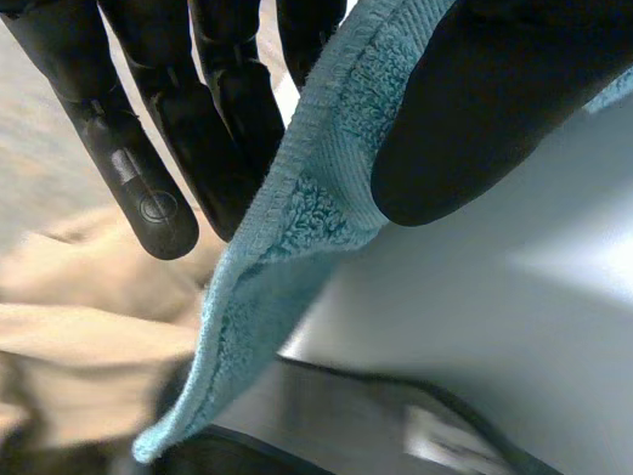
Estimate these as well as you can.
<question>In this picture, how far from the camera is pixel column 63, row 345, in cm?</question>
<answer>Pixel column 63, row 345 sits about 28.1cm away.</answer>
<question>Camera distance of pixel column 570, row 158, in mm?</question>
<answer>Around 192mm.</answer>
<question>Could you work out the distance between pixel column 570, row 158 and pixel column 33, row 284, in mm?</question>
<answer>About 344mm, straight-line.</answer>
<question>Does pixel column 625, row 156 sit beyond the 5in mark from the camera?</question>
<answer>yes</answer>
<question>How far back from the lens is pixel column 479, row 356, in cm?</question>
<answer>Pixel column 479, row 356 sits about 17.7cm away.</answer>
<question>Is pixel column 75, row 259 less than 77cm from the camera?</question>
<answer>yes</answer>
